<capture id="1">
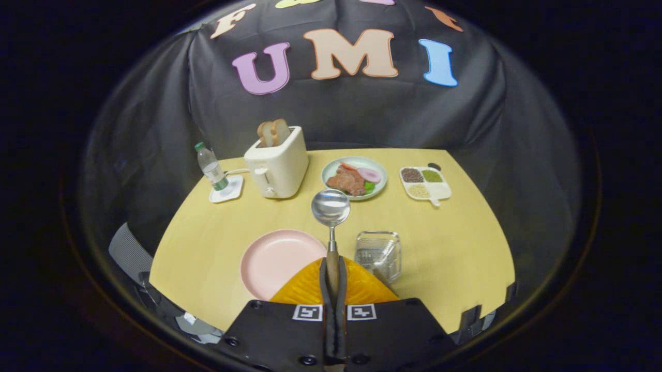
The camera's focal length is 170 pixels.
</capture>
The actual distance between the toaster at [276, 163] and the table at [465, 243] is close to 0.534 meters.
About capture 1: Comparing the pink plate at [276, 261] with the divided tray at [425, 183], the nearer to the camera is the pink plate.
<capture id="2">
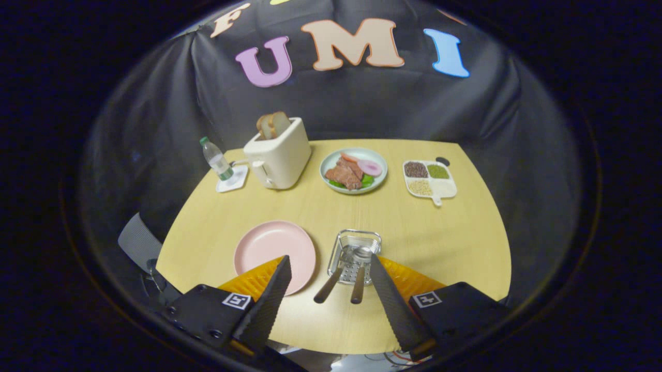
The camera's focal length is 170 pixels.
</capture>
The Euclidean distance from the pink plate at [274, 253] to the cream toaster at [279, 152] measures 0.284 meters.
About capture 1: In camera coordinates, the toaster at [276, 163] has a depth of 0.393 meters.
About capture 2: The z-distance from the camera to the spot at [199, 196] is 0.544 meters.
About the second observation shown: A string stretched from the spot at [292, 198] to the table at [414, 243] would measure 0.348 meters.
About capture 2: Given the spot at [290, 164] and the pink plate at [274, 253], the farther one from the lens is the spot at [290, 164].
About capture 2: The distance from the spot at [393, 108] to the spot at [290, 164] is 0.485 meters.
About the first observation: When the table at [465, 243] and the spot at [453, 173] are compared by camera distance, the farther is the spot at [453, 173].
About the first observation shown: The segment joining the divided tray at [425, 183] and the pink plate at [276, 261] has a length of 0.477 meters.
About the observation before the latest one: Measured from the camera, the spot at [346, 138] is 0.736 meters away.
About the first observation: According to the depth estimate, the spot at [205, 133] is 0.696 meters from the camera.
